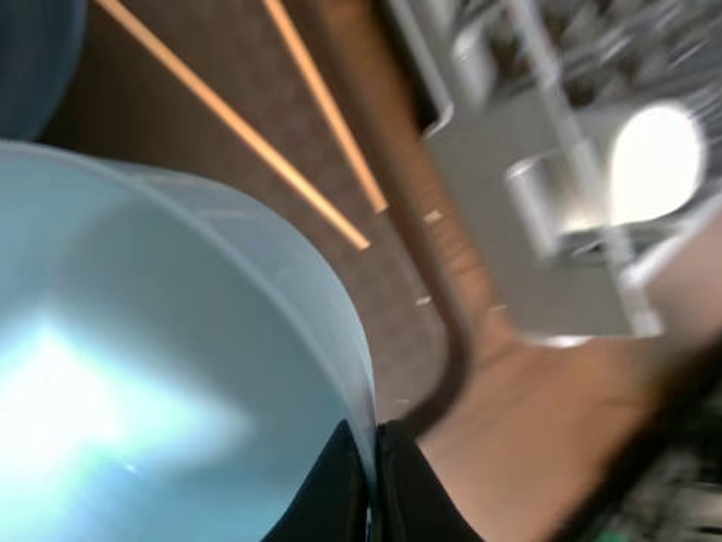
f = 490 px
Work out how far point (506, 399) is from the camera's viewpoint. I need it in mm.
330 mm
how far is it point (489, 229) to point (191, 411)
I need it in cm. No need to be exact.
21 cm
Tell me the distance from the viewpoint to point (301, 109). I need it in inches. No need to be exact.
11 in
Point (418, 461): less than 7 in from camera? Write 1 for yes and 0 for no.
1
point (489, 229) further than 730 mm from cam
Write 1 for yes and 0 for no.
0
